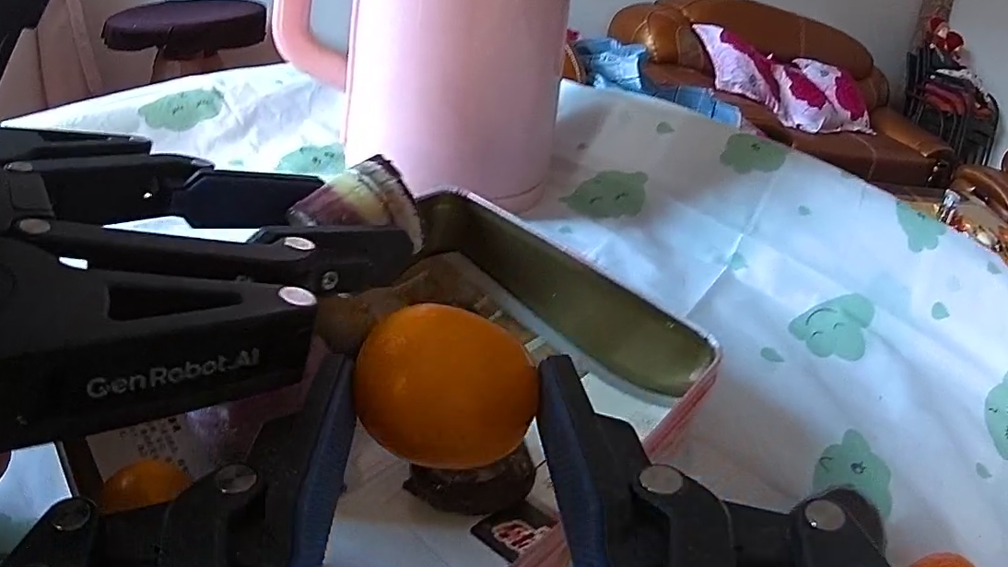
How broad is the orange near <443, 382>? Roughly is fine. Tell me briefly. Best guess: 38 mm.
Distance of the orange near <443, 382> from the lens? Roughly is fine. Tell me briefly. The orange near <443, 382> sits about 107 mm away.
